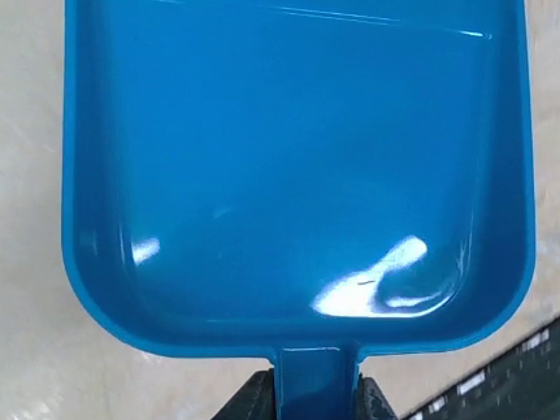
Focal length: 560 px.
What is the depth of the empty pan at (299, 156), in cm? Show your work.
Physical span ~ 10.7 cm
Edges: (73, 285), (528, 285)
Span in the image = 528 - 73 = 455 px
Distance from the camera = focal length * physical span / span in the image = 560 * 10.7 / 455 = 13.2 cm
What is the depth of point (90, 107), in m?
0.132
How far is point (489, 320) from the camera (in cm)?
13.8
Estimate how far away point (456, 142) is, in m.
0.154
